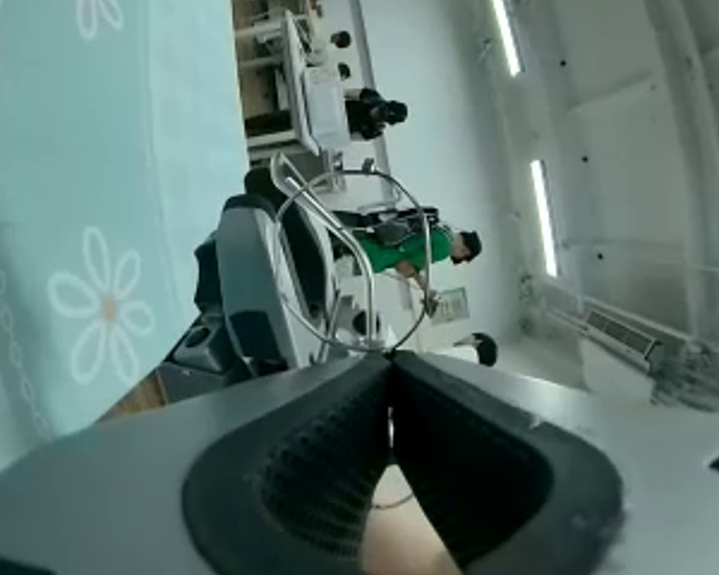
I want to know how far the spot at pixel (238, 315) is from the camera.
[A] 26.4 cm
[B] 40.7 cm
[C] 17.1 cm
C
I want to know how far the spot at pixel (621, 22) is from the camera.
[A] 927.0 cm
[B] 439.2 cm
[C] 1956.4 cm
[D] 208.1 cm
D
I want to know how far the spot at pixel (609, 298) is from the camera.
[A] 733.0 cm
[B] 353.0 cm
B
